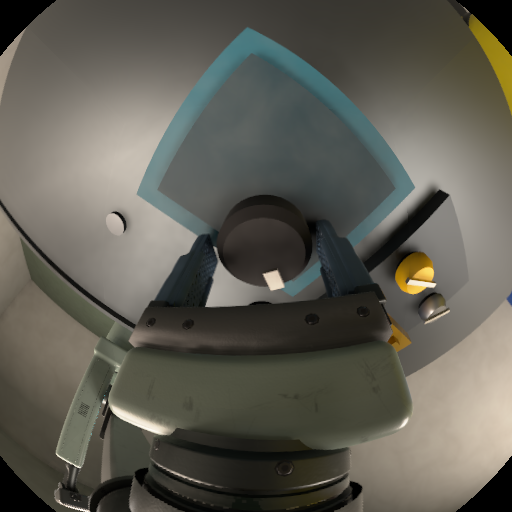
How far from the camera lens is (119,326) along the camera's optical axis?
2.570 ft

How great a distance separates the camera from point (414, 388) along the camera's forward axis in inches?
57.52

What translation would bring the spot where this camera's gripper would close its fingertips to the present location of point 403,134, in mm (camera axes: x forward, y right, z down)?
(9, 179, -141)

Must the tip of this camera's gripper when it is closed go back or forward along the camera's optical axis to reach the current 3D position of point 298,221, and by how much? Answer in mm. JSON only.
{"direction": "back", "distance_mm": 36}

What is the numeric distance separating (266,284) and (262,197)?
0.202 feet

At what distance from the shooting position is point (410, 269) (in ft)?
0.693

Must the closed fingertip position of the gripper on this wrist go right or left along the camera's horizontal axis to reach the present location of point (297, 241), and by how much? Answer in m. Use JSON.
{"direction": "right", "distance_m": 0.019}

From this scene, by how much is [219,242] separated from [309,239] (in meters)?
0.059

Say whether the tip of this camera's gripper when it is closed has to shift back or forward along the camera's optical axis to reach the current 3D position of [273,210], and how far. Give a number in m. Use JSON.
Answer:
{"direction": "back", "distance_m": 0.040}

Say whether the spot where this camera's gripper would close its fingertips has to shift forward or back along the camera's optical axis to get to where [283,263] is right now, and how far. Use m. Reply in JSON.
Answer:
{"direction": "back", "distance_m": 0.024}

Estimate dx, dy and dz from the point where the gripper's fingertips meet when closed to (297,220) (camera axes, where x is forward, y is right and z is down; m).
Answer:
(-0.037, 0.019, -0.011)

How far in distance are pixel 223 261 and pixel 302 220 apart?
2.35 inches

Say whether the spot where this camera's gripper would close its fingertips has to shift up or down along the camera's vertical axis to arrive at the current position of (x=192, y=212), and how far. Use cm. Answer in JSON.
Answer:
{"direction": "up", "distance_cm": 2.2}

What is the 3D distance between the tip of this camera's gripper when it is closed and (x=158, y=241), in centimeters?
20.0

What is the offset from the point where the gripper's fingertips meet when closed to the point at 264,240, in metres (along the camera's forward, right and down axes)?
(-0.033, -0.001, 0.002)

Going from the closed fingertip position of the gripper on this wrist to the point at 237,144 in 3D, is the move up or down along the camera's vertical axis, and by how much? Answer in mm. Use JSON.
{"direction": "up", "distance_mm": 61}

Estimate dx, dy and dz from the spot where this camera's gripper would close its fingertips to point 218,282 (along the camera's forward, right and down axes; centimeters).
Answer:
(16.2, -6.8, 5.5)

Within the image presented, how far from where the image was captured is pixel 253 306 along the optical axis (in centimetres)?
6.8

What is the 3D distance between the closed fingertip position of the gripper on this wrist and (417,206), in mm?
247

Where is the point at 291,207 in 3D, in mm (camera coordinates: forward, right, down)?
(124, 23, -32)
